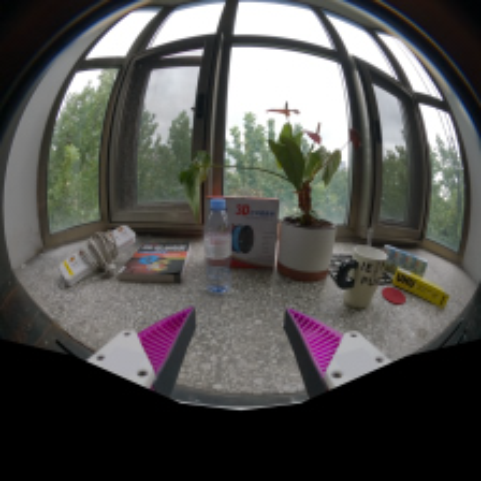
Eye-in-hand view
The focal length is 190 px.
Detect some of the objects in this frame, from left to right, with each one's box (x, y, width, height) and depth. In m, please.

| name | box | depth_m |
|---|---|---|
| book | [116, 243, 73, 40] | 0.518 |
| potted plant | [178, 103, 163, 178] | 0.459 |
| clear plastic water bottle | [204, 198, 28, 96] | 0.391 |
| white product box | [225, 195, 54, 73] | 0.525 |
| white mug | [337, 245, 50, 64] | 0.323 |

